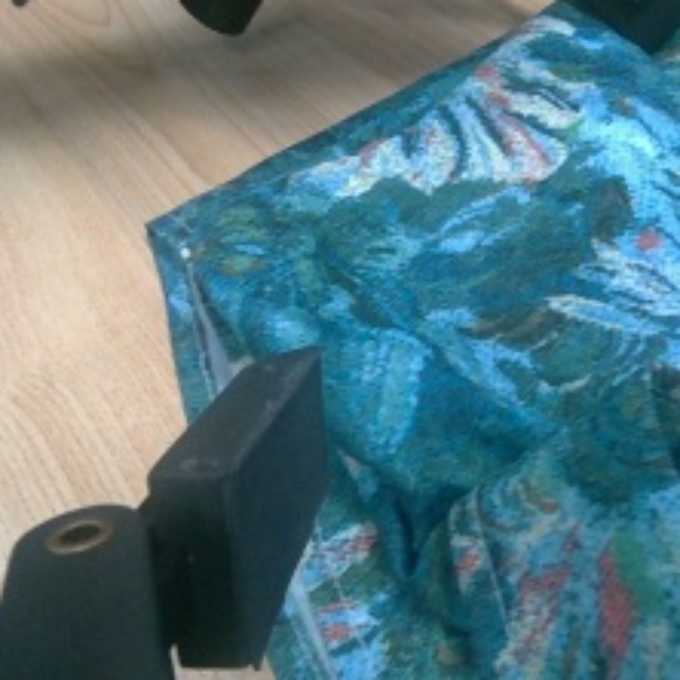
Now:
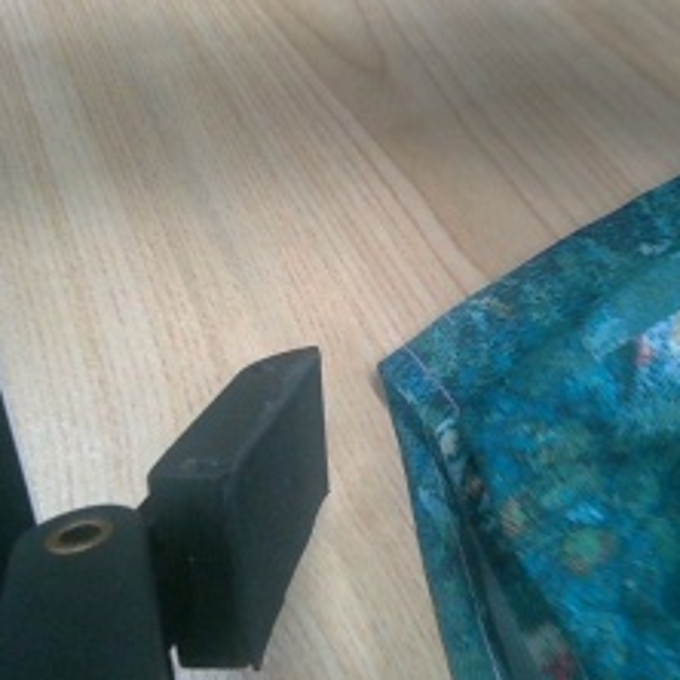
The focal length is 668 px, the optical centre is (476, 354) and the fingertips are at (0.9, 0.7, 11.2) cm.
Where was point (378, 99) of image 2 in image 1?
[145, 89]
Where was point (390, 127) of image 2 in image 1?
[152, 104]
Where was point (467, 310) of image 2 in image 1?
[209, 192]
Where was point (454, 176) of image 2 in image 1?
[196, 129]
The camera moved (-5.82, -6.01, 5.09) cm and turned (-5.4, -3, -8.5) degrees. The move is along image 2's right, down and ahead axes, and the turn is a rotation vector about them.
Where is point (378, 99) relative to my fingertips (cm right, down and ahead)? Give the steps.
Match in image 1: (145, 89)
Lens distortion: small
With the camera's turn undone = (145, 89) rotated by (5.4, 3, 8.5) degrees = (221, -25)
Parallax in x = 221 - 378 = -157 px
Pixels from centre = 221 - 476 = -255 px
Depth = (focal length · move right - pixels from centre · move ahead) / parallax = (668 · (-5.82) - (-255) · 5.09) / (-157) = (-3887.76 - (-1297.95)) / (-157) = -2589.81 / (-157) = 16.5 cm
Right of the camera = (x - centre x) · depth / focal length = (378 - 476) · 16.5 / 668 = -2.4 cm
Down from the camera = (y - centre y) · depth / focal length = (99 - 354) · 16.5 / 668 = -6.3 cm
From the fingertips = (right, down, depth) - fingertips = (-2.4, -6.3, 16.5) - (0.9, 0.7, 11.2) = (-3.3, -7.0, 5.3) cm
If I closed now, would that point be between the fingertips? no
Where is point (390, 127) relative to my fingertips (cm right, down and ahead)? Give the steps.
Match in image 1: (152, 104)
Lens distortion: small
With the camera's turn undone = (152, 104) rotated by (5.4, 3, 8.5) degrees = (227, -8)
Parallax in x = 227 - 390 = -163 px
Pixels from centre = 227 - 476 = -249 px
Depth = (focal length · move right - pixels from centre · move ahead) / parallax = (668 · (-5.82) - (-249) · 5.09) / (-163) = (-3887.76 - (-1267.41)) / (-163) = -2620.35 / (-163) = 16.1 cm
Right of the camera = (x - centre x) · depth / focal length = (390 - 476) · 16.1 / 668 = -2.1 cm
Down from the camera = (y - centre y) · depth / focal length = (127 - 354) · 16.1 / 668 = -5.5 cm
From the fingertips = (right, down, depth) - fingertips = (-2.1, -5.5, 16.1) - (0.9, 0.7, 11.2) = (-3.0, -6.2, 4.9) cm
If I closed now, would that point be between the fingertips? no
